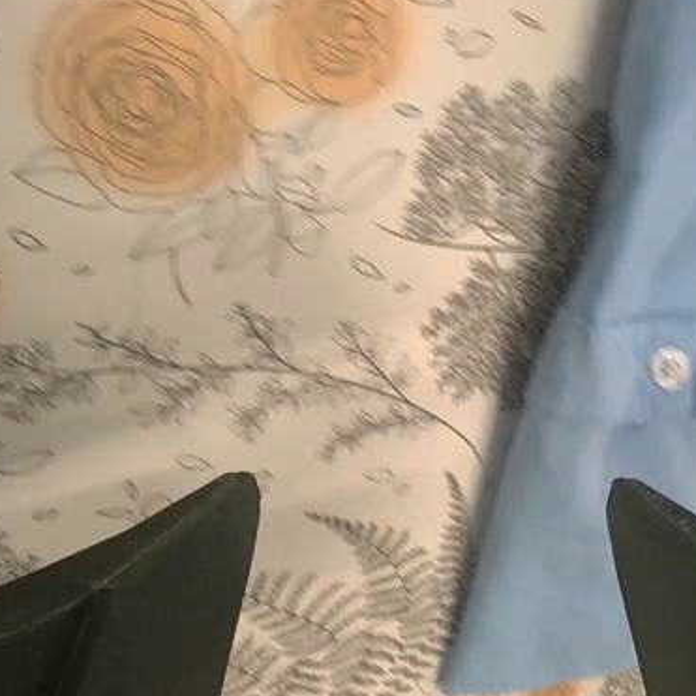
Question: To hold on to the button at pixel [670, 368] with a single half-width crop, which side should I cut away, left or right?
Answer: left

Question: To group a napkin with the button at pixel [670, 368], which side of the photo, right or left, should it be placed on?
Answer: right

